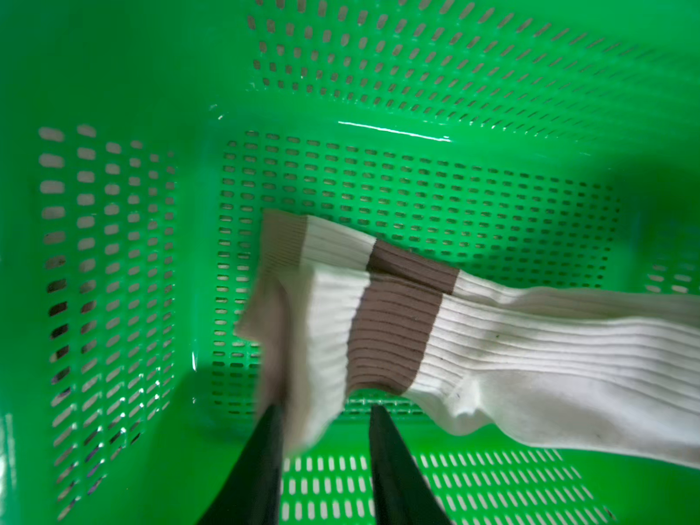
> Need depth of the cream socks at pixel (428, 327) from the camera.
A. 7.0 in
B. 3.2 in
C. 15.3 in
A
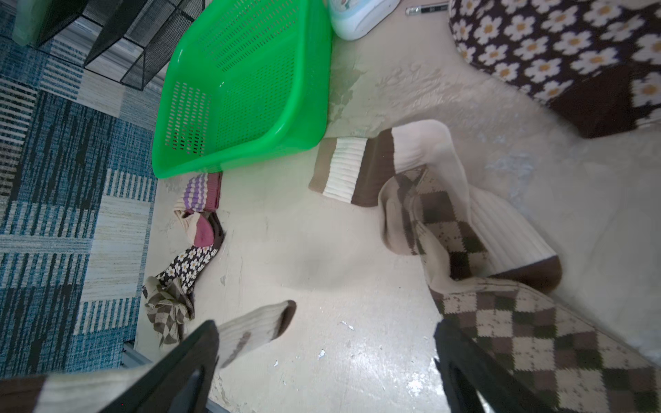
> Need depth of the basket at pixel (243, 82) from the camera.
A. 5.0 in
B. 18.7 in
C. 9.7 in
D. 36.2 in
B
